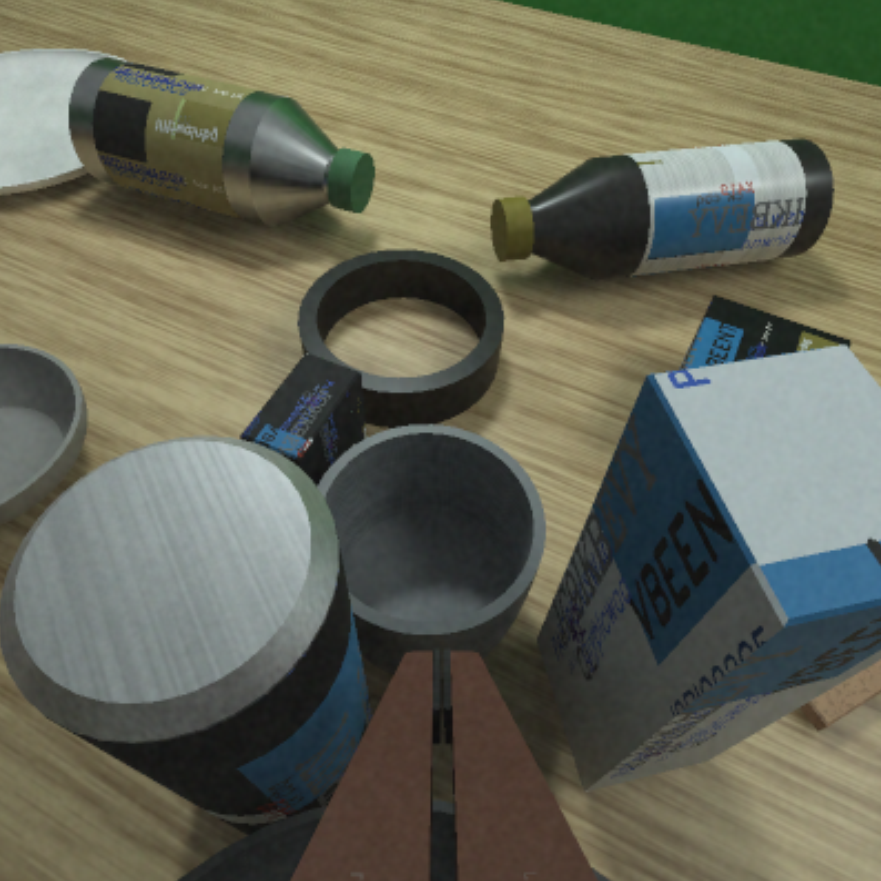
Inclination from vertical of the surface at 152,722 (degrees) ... 45°
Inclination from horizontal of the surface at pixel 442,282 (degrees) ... 89°
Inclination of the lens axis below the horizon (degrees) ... 54°
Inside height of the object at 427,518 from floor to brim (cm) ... 5cm
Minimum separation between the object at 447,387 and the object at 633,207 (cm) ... 2cm
